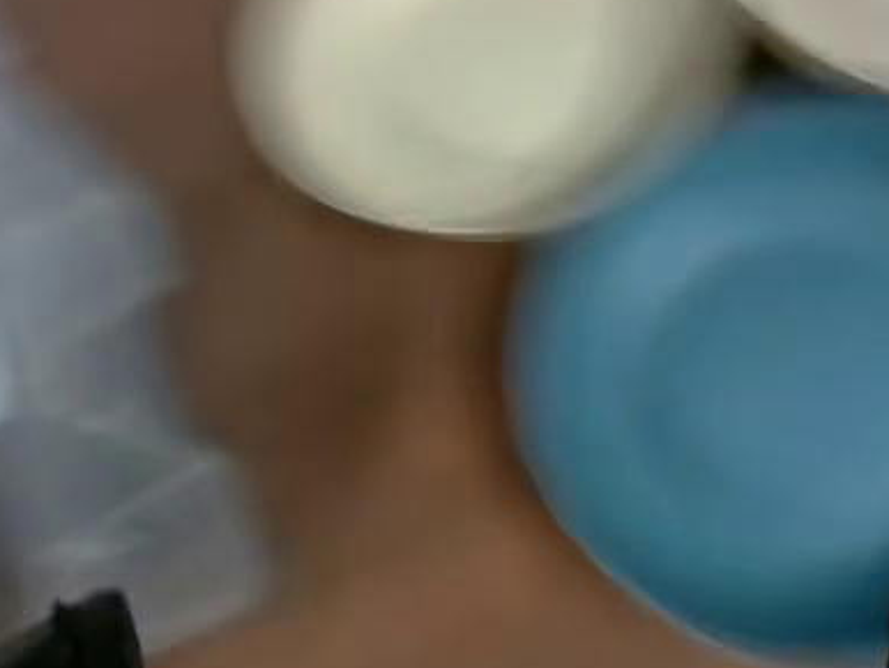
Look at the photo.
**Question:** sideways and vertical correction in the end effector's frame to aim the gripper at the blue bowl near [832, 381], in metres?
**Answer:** right 0.131 m, down 0.059 m

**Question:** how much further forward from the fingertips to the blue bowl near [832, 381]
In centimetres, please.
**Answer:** 19.2 cm

